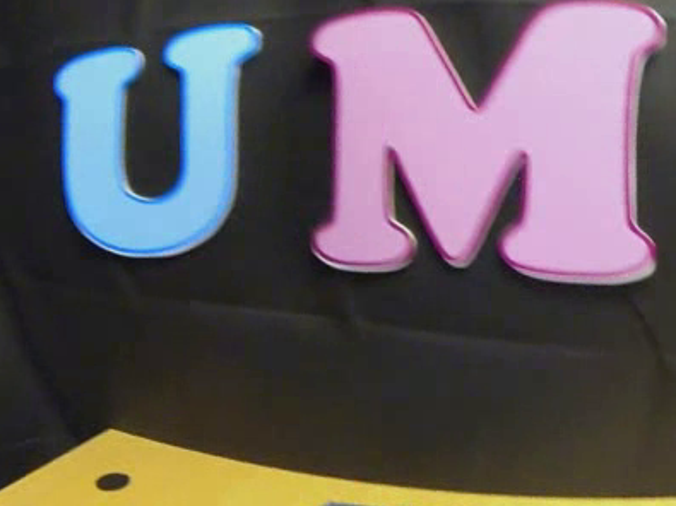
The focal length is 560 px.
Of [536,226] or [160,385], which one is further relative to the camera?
[160,385]

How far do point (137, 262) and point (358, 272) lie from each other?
32.8 centimetres

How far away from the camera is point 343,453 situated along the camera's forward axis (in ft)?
2.184

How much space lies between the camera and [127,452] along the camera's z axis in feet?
2.535

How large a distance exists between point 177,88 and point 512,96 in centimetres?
40.8

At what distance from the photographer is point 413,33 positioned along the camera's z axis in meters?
0.511

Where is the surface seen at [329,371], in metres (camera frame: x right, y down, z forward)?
(-0.015, 0.156, 0.635)

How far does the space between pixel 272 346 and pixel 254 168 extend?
9.26 inches

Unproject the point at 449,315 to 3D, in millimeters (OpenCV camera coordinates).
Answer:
(114, 73, 554)

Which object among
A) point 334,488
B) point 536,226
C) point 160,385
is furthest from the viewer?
point 160,385

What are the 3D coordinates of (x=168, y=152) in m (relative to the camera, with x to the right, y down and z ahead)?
(-0.221, -0.138, 0.653)

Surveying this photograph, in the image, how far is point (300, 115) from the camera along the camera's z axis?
0.578 meters

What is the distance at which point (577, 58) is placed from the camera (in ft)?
1.463

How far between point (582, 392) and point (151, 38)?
2.386 feet

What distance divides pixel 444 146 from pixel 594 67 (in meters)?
0.168

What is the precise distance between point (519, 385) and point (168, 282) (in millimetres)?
461

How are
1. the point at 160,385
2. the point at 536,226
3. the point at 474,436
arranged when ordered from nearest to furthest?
the point at 536,226
the point at 474,436
the point at 160,385

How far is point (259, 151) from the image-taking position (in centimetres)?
60.4

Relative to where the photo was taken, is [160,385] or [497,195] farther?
[160,385]

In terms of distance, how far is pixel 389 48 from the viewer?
523 mm

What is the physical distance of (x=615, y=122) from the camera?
440 mm

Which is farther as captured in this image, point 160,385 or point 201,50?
point 160,385

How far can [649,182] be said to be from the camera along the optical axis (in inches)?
17.23
